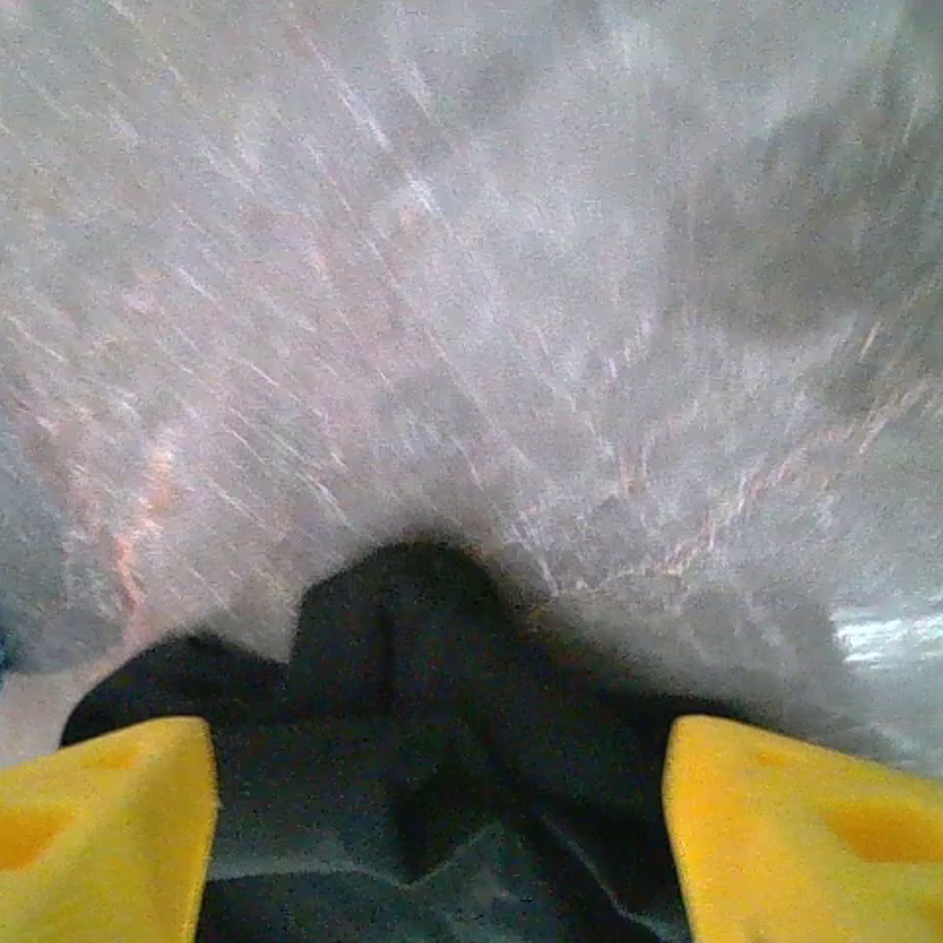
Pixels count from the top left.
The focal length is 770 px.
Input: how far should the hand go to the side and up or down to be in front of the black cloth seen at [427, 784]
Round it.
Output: Getting the TCP in line with the black cloth takes 0.00 metres to the left and 0.06 metres down.
